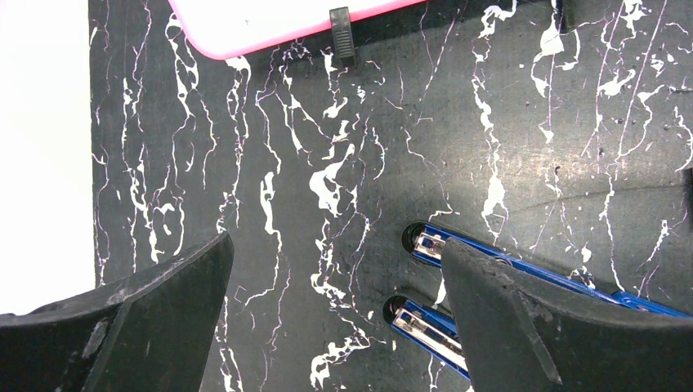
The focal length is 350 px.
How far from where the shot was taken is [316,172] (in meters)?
0.29

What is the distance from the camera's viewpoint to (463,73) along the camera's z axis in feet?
0.83

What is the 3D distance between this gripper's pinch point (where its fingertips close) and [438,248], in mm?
107

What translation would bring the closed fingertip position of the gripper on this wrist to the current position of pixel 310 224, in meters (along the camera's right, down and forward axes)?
(-0.021, 0.002, 0.140)

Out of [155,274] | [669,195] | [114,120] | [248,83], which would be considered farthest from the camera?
[114,120]

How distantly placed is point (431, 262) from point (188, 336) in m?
0.17

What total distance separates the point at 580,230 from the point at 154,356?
9.88 inches

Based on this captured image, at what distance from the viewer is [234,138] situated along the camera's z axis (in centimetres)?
31.0

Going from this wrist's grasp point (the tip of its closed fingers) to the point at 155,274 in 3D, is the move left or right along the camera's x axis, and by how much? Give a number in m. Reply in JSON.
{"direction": "left", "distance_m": 0.049}

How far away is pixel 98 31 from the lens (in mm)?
357

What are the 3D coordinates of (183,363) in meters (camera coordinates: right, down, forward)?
(-0.047, 0.049, 0.105)

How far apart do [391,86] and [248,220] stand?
0.16 metres

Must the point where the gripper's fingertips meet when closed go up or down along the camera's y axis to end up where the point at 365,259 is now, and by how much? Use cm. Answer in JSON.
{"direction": "down", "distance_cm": 2.9}

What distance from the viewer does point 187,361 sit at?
10.8 centimetres

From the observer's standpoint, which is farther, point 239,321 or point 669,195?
point 239,321

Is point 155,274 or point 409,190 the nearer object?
point 155,274

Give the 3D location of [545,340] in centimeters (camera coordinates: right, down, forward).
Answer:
(4.3, 3.0, 7.3)

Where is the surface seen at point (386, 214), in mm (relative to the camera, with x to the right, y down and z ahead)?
(36, 11, 270)

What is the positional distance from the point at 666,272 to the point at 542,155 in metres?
0.10

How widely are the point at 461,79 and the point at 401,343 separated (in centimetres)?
20.0

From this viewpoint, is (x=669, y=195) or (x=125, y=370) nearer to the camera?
(x=125, y=370)

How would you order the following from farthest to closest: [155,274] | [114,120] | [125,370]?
[114,120]
[155,274]
[125,370]

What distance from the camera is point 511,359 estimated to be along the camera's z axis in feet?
0.29

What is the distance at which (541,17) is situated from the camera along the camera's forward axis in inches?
9.31

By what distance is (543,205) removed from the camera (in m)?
0.24

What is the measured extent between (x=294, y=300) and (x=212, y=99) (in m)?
0.19

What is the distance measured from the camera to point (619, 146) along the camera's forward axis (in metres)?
0.22
